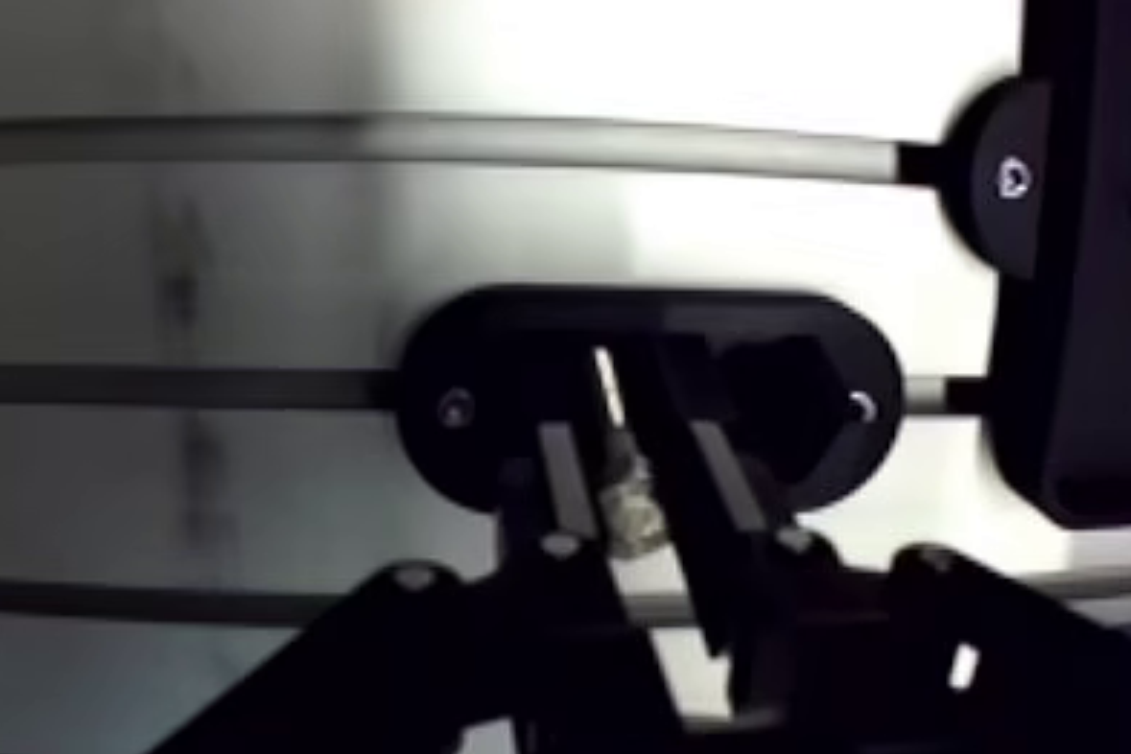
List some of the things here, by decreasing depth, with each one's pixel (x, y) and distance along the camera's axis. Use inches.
small metal screw: [456, 410], 8.2 in
small metal screw: [1014, 176], 7.9 in

